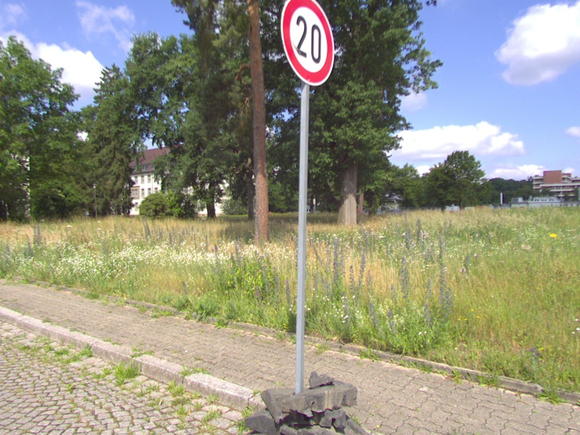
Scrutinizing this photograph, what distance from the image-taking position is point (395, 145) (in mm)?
31016

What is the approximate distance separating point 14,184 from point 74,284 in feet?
84.6

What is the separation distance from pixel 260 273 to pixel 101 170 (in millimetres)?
63842

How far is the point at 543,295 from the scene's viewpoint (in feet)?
19.4

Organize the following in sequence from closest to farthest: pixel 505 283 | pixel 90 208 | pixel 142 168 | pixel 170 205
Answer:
pixel 505 283 < pixel 170 205 < pixel 142 168 < pixel 90 208

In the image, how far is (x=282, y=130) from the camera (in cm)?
3040

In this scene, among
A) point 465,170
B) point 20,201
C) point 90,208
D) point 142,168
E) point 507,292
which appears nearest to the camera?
point 507,292

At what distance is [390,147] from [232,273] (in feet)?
86.3

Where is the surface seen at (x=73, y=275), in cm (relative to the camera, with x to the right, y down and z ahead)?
(-405, 106, 793)

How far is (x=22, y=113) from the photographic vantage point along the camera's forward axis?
3988 cm

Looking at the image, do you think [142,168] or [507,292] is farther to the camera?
[142,168]

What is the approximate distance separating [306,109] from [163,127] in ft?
175

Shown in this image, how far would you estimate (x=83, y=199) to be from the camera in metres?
62.6

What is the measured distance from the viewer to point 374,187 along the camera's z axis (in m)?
33.5

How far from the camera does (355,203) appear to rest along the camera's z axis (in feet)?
97.5

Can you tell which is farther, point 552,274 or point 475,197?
point 475,197

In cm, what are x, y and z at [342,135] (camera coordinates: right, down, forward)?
(318, -486, 2669)

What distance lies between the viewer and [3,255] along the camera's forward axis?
11.8 meters

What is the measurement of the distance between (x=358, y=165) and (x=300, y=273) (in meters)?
24.5

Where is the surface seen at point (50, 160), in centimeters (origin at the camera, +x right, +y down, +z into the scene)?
(-2310, -532, 4059)

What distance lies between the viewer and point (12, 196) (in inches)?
1281

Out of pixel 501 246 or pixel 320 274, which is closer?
pixel 320 274

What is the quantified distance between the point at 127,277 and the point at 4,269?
3.97 metres
